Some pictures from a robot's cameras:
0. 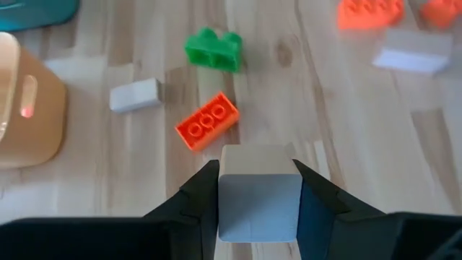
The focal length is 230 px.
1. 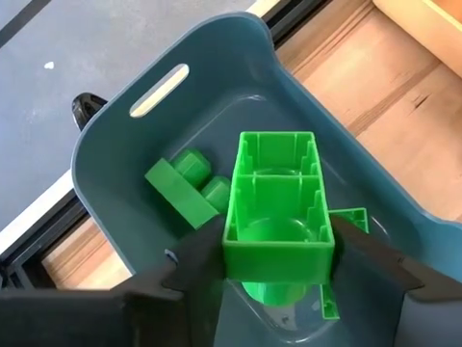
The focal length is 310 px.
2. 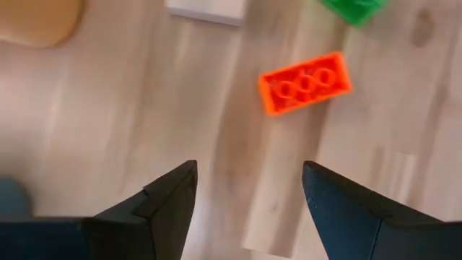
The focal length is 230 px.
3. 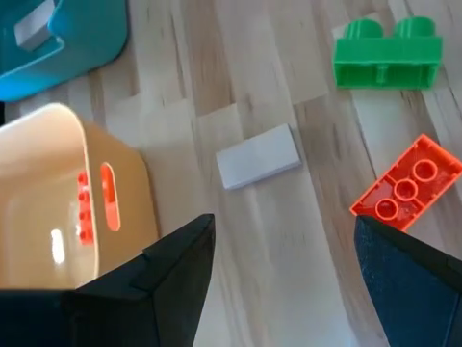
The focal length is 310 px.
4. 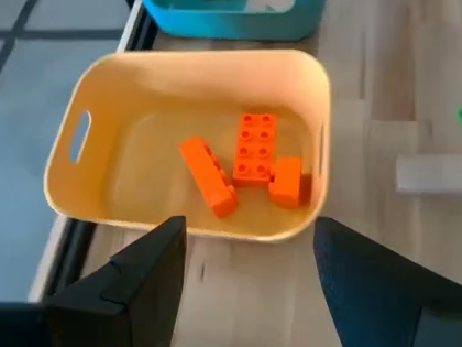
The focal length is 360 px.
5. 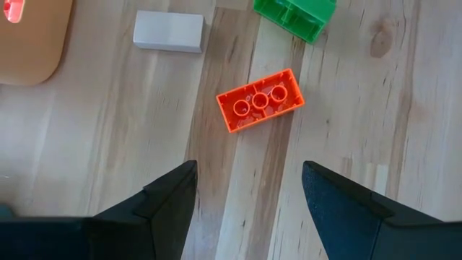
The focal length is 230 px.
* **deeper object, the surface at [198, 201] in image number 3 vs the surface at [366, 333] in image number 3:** The surface at [198, 201] in image number 3
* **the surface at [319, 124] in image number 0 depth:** 25 cm
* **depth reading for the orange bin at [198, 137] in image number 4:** 31 cm
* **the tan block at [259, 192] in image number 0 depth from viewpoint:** 8 cm
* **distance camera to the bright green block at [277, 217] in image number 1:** 11 cm
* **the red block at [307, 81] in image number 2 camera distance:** 18 cm
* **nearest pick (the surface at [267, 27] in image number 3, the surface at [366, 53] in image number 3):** The surface at [366, 53] in image number 3
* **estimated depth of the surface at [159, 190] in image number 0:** 26 cm
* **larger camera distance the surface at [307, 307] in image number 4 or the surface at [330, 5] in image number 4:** The surface at [330, 5] in image number 4
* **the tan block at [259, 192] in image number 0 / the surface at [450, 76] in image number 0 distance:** 28 cm
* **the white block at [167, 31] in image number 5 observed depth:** 20 cm
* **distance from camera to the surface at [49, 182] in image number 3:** 32 cm
